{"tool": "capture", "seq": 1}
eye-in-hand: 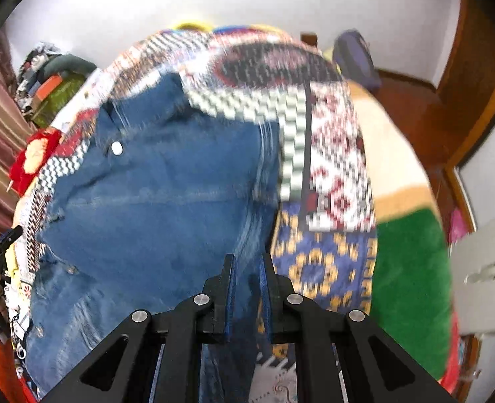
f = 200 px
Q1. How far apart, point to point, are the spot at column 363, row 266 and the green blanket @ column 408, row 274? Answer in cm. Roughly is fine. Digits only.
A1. 5

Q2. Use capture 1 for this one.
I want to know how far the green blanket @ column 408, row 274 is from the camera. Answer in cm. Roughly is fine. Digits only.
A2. 13

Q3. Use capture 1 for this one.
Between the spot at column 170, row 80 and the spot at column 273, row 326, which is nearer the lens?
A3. spot at column 273, row 326

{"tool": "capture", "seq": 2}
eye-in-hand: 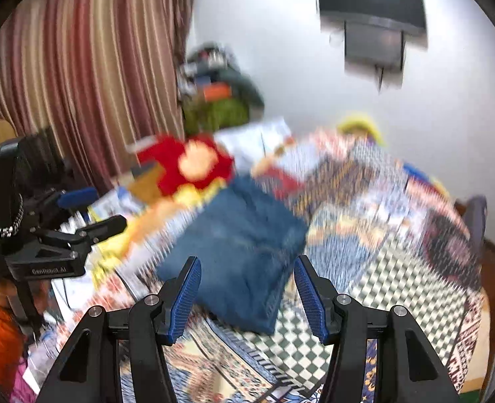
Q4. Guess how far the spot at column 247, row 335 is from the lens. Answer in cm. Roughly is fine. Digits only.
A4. 26

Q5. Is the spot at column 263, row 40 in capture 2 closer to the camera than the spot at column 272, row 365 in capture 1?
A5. no

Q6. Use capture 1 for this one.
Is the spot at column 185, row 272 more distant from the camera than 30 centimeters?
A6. no

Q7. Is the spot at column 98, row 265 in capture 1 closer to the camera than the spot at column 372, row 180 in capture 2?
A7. yes

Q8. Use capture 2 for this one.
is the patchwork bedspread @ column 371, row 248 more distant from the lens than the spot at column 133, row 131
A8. no

